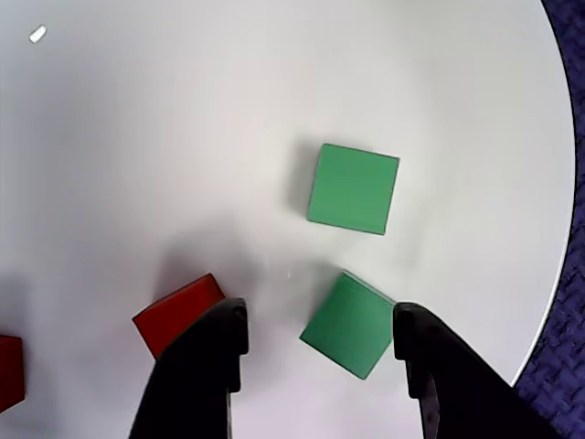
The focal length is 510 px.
**Question:** how far away is the spot at 349,140 from the camera in this shot
**Answer:** 15.8 centimeters from the camera.

**Question:** 30 centimeters: is the spot at 407,174 farther than that from the camera?
**Answer:** no

**Question:** From where this photo was taken, how far away is the spot at 351,142?
**Answer:** That's 15.8 centimeters.

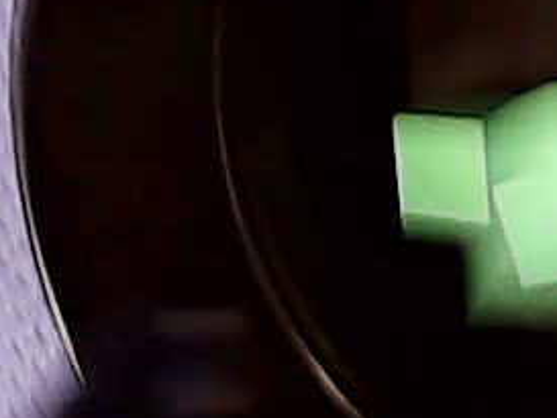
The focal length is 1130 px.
**Question:** how far away is the spot at 311,255 from the camera in this shot
**Answer:** 22.8 centimeters from the camera.

**Question:** 35 centimeters: is the spot at 286,251 farther than that from the camera?
**Answer:** no

**Question:** From where this photo was taken, how far away is the spot at 431,186?
**Answer:** That's 21.5 centimeters.

